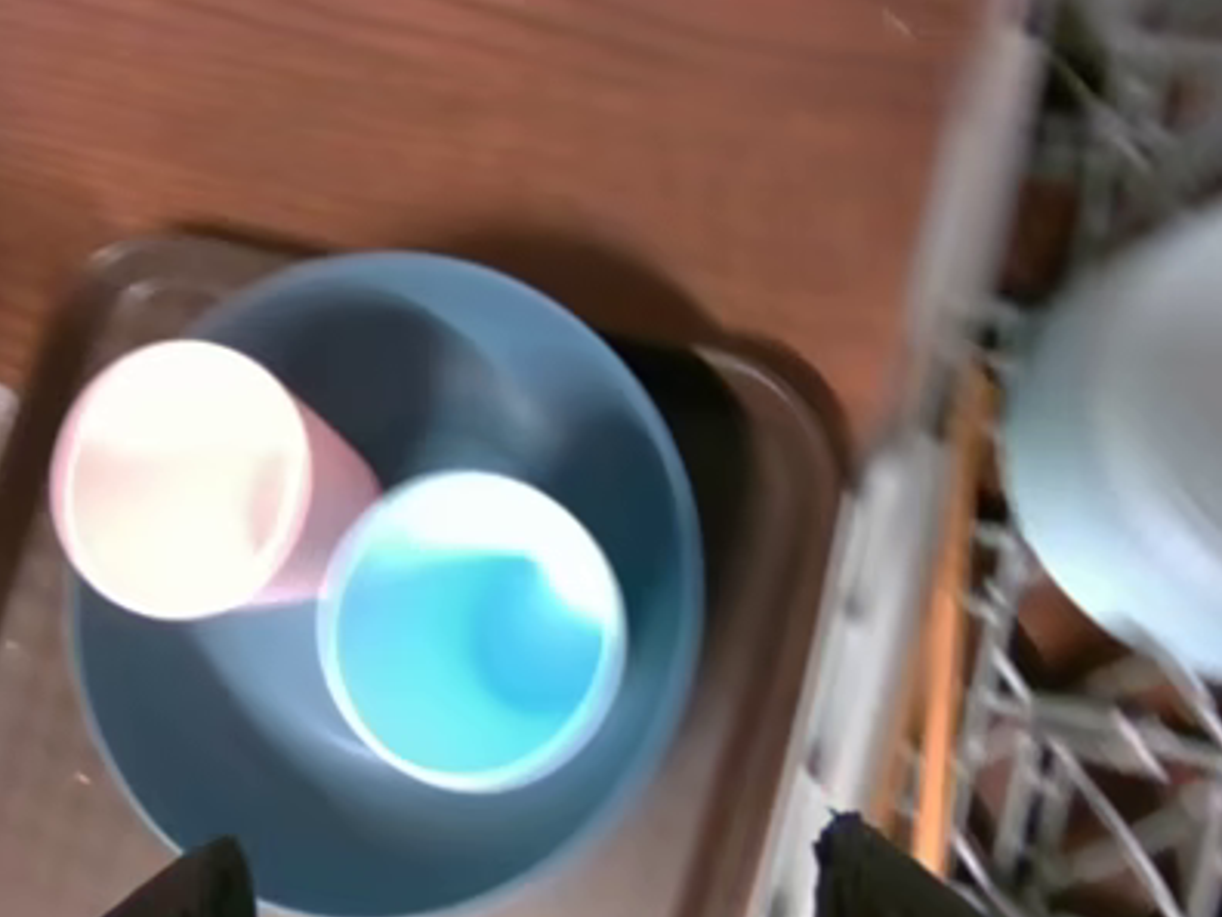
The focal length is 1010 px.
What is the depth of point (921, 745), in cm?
28.3
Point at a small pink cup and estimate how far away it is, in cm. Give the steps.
Position in the image: (211, 489)
Edges: (112, 598), (286, 389)
Apparent size = √((286 - 112)² + (598 - 389)²) = 272 px
Real size ≈ 7.6 cm
Distance from the camera = focal length × real size / apparent size = 1010 × 7.6 / 272 = 28.2 cm
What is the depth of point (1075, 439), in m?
0.224
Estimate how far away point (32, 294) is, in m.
0.404
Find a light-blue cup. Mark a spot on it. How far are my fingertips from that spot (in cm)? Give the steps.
Where the fingertips would meet: pixel (513, 913), depth ≈ 9.5 cm
Light-blue cup: pixel (473, 622), depth ≈ 32.1 cm
Ahead = object depth - fingertip depth = 32.1 - 9.5 = 22.6 cm
Right of the fingertips ≈ -1.3 cm
Down from the fingertips ≈ -1.0 cm
Total distance = √(ahead² + right² + down²) = √(22.6² + (-1.3)² + (-1.0)²) = 22.7 cm
